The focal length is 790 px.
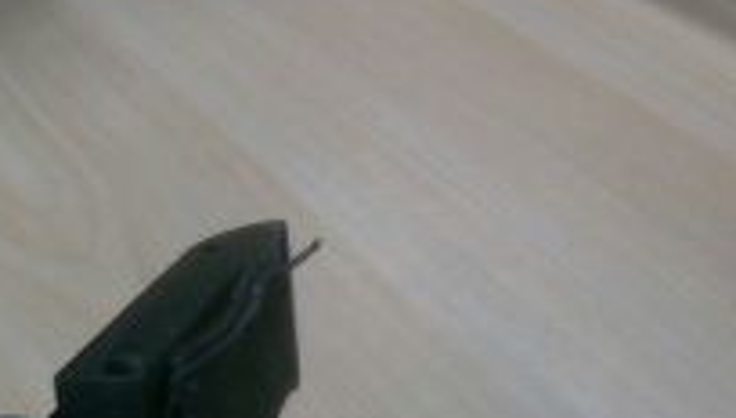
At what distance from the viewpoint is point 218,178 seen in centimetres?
21.6

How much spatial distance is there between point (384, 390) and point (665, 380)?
0.193 ft

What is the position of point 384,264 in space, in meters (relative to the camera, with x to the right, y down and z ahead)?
(0.005, 0.013, 0.187)

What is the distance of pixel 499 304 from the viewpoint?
0.173 m

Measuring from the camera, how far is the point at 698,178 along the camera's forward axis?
0.180 metres

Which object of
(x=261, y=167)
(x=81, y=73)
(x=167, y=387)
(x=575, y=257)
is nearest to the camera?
(x=167, y=387)

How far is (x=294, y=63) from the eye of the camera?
237 mm

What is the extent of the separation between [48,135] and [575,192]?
0.151 m

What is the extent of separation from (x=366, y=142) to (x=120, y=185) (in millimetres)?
66

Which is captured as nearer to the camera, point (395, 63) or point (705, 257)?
point (705, 257)

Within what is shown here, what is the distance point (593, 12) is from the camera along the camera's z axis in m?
0.223

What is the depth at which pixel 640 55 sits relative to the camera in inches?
8.21

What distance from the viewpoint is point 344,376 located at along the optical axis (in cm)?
17.2

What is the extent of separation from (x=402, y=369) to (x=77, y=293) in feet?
0.278

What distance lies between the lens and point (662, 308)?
163 millimetres

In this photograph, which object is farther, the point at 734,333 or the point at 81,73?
the point at 81,73

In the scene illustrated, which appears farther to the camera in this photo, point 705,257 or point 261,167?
point 261,167

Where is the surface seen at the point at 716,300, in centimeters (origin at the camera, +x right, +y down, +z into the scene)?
(7.5, 2.0, 16.0)

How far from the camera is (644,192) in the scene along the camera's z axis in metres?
0.182

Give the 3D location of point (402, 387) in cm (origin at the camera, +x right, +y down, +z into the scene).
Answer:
(0.8, 3.8, 16.7)

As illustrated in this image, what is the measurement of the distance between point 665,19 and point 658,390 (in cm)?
11.5

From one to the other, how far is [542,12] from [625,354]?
0.113 m

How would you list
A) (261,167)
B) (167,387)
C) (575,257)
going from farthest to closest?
(261,167) > (575,257) > (167,387)
